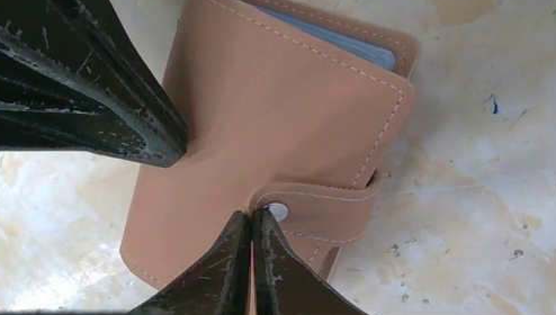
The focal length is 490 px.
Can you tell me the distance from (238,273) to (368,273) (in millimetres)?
102

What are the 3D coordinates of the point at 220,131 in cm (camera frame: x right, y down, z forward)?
(-1.8, -0.8, 15.0)

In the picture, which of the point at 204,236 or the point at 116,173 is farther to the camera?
the point at 116,173

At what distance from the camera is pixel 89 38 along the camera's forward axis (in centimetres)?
10.6

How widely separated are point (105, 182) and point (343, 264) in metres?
0.100

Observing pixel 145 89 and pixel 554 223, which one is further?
pixel 554 223

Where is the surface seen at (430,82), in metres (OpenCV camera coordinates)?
(0.049, -0.024, 0.158)

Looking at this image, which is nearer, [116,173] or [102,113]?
[102,113]

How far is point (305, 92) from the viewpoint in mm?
139

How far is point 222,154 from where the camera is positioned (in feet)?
0.497

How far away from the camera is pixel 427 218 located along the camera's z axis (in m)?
0.173

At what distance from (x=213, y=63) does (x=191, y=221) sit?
0.053 m

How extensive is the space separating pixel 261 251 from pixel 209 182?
5.3 cm

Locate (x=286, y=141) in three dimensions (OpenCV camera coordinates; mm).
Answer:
(2, -5, 145)

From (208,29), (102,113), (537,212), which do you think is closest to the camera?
(102,113)

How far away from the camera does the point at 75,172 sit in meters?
0.197

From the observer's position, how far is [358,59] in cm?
13.4

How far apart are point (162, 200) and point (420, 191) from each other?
8.9 cm

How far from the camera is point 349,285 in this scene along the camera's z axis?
18.8 centimetres

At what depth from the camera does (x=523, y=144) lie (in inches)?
6.23

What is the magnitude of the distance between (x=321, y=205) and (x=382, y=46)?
5.3 centimetres

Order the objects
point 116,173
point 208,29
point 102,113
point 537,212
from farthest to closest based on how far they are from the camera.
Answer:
point 116,173, point 537,212, point 208,29, point 102,113

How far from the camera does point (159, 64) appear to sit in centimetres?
17.4
